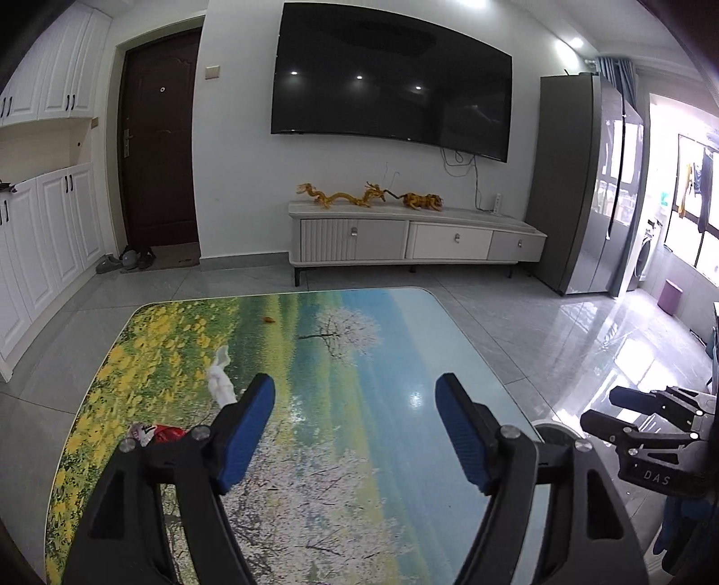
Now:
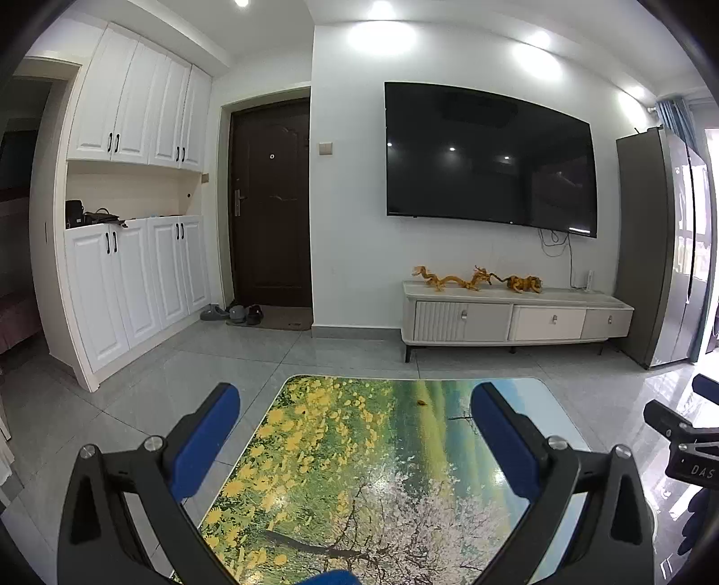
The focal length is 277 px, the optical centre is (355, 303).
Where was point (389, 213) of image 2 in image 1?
[273, 131]
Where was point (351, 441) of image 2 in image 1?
[181, 372]
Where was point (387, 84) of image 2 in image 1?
[286, 6]
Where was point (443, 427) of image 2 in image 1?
[290, 349]
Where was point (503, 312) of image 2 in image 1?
[398, 228]
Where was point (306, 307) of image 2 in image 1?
[197, 241]
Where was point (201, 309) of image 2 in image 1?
[96, 262]
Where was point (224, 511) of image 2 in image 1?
[66, 471]
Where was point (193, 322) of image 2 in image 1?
[89, 278]
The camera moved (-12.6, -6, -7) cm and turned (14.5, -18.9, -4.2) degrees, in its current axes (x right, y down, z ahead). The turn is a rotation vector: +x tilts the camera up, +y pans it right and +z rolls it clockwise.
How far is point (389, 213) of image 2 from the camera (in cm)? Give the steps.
Same point in image 1: (273, 131)
Lens distortion: too large to triangulate
Estimated depth ≈ 155.0 cm
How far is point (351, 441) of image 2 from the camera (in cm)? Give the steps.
Same point in image 1: (181, 372)
Lens distortion: too large to triangulate
Estimated depth ≈ 40.5 cm
